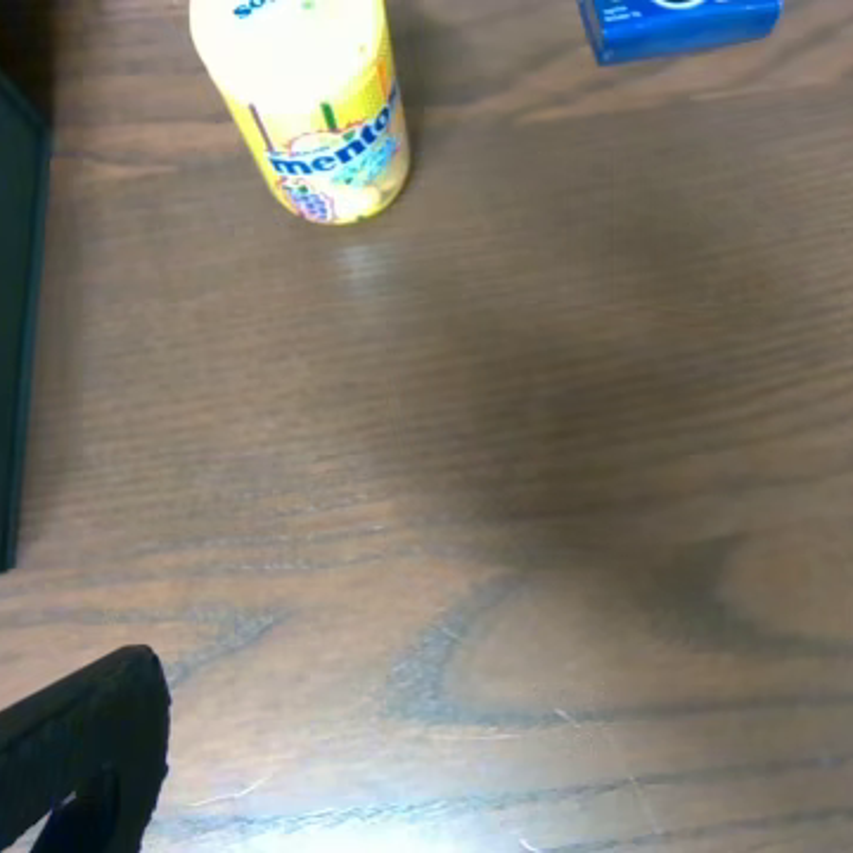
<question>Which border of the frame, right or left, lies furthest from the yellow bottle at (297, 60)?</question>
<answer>Right</answer>
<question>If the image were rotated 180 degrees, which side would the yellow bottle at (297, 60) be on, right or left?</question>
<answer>Right</answer>
